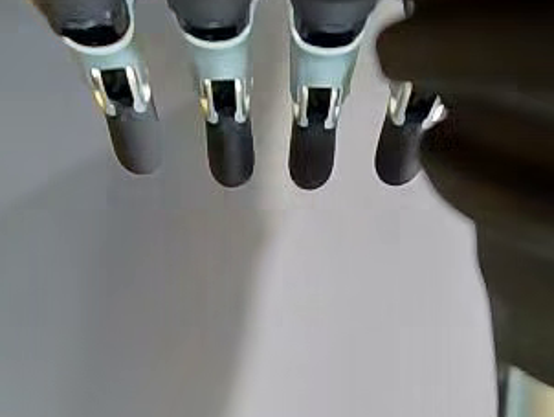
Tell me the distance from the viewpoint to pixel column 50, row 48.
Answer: Close to 70.4 centimetres.
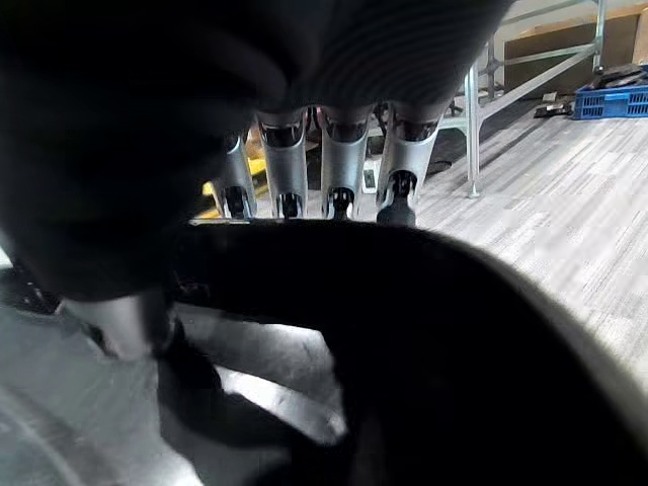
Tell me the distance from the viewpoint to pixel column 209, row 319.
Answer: Close to 10.7 centimetres.
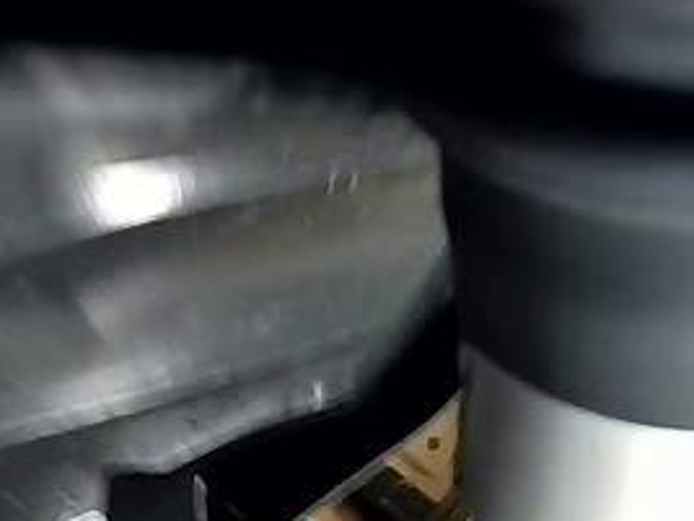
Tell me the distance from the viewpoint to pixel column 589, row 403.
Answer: Close to 7.0 centimetres.
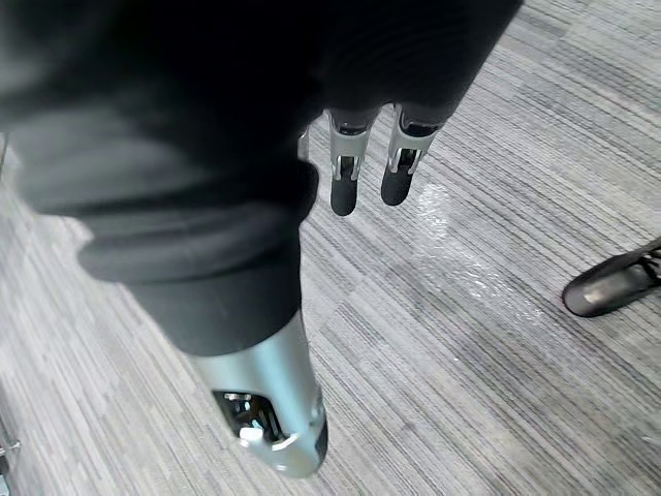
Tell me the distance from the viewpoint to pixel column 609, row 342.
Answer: Close to 45.7 centimetres.
